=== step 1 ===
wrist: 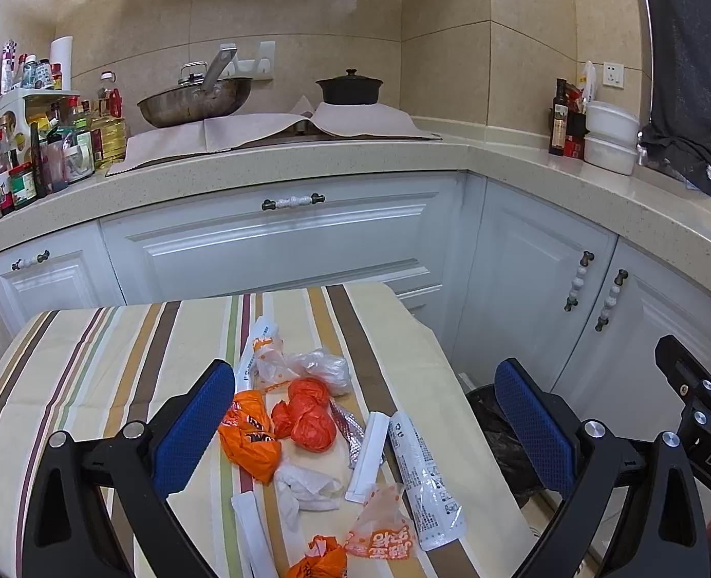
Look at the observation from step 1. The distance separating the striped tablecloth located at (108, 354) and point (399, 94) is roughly 48.4 inches.
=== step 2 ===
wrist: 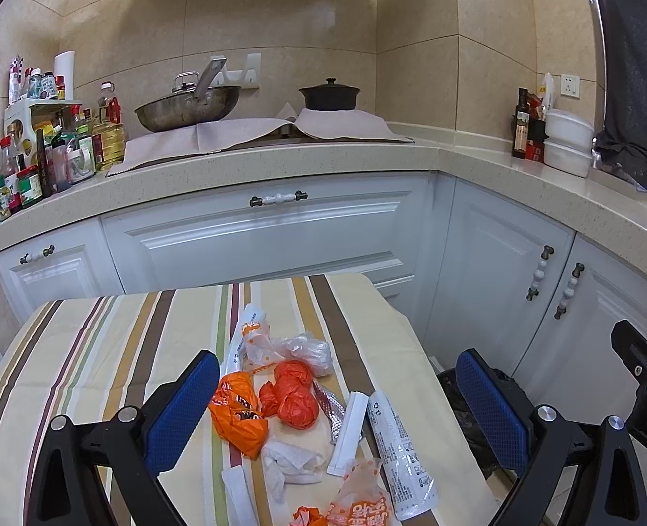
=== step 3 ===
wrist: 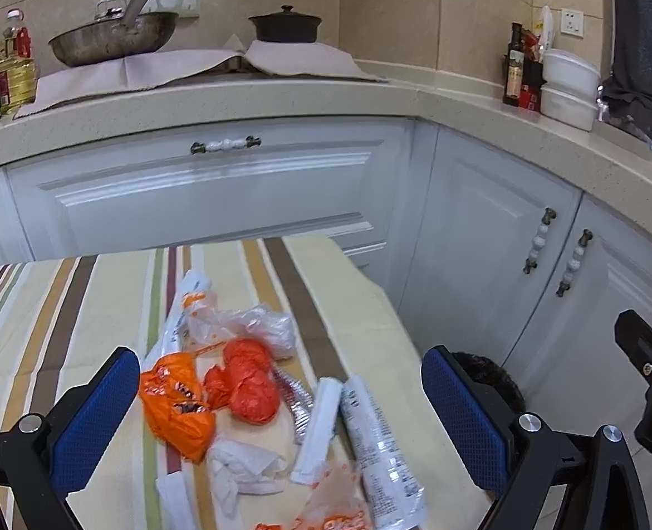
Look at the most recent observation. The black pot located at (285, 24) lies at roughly 26.4 inches from the camera.
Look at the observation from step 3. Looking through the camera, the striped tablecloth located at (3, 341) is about 10.5 inches away.
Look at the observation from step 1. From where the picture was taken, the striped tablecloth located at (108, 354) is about 14.3 inches away.
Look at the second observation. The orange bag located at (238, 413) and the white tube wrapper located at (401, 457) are 6.3 inches apart.
